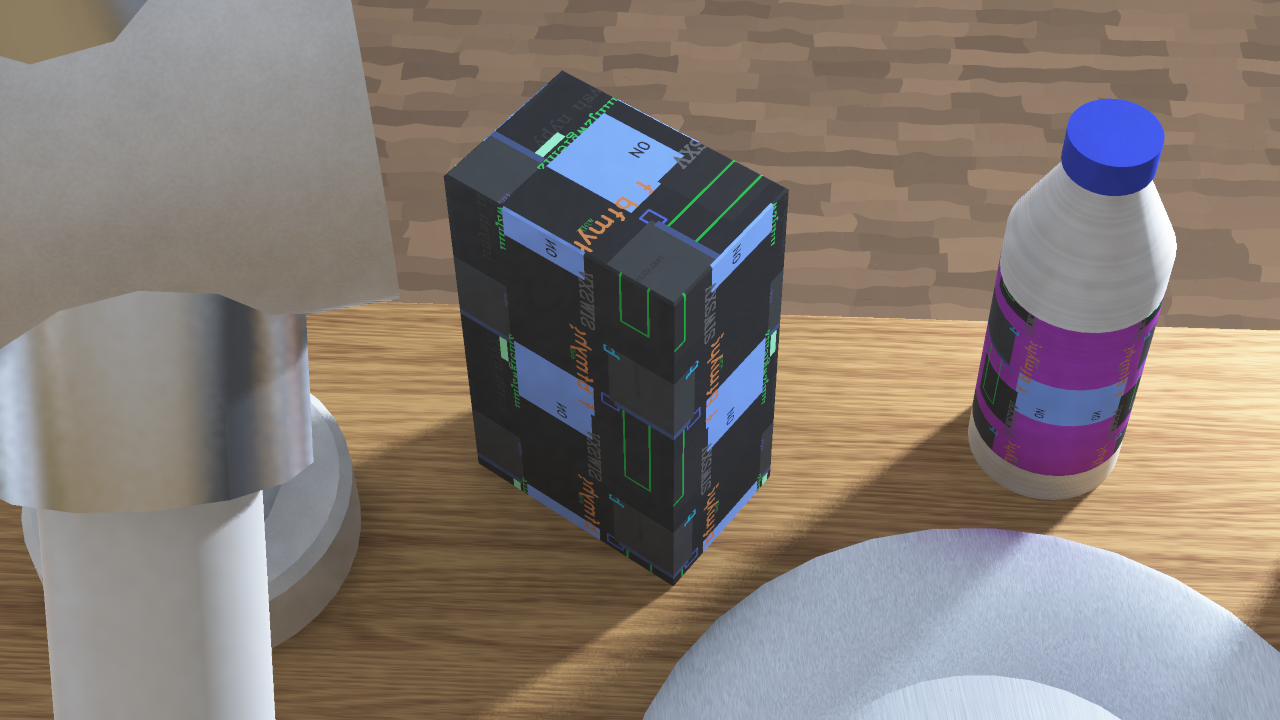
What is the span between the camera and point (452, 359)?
2.608ft

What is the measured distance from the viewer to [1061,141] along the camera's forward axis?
79.80 inches

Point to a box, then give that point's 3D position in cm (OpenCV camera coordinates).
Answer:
(619, 320), at (-0.6, -1.2, 63.4)

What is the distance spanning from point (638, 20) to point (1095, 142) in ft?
5.038

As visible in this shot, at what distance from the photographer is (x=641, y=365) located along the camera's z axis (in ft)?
2.111

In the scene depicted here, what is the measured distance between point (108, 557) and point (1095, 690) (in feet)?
1.295

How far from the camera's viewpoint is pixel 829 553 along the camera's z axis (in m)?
0.719

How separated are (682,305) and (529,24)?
5.144 feet

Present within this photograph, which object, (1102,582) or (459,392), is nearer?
(1102,582)

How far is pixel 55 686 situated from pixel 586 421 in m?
0.290

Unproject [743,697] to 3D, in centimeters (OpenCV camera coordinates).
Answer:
(3.4, 11.2, 68.8)

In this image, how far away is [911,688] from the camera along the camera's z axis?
0.698 m

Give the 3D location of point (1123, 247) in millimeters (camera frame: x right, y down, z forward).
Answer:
(154, -36, 657)

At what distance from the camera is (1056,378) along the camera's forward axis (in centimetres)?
69.7

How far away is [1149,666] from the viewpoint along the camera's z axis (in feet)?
2.281

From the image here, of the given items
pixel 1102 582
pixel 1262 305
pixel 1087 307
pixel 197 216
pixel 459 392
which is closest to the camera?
pixel 197 216

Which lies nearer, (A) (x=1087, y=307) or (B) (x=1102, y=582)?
(A) (x=1087, y=307)

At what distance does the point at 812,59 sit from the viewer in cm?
210.4
